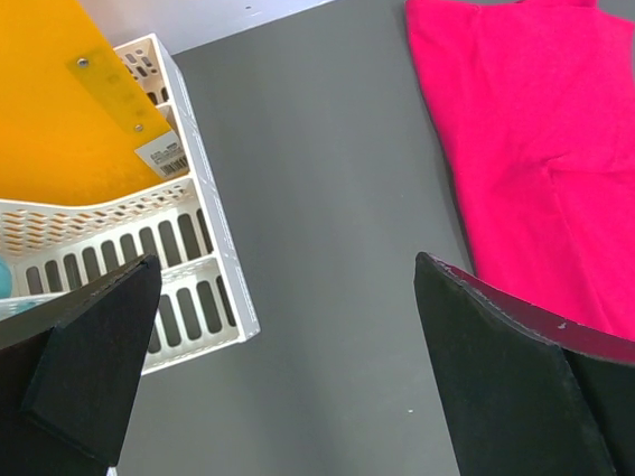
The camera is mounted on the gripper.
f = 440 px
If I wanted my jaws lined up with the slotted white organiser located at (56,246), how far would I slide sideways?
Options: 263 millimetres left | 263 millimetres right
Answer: 263 millimetres left
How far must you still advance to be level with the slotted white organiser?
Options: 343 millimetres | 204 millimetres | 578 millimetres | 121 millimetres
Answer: 204 millimetres
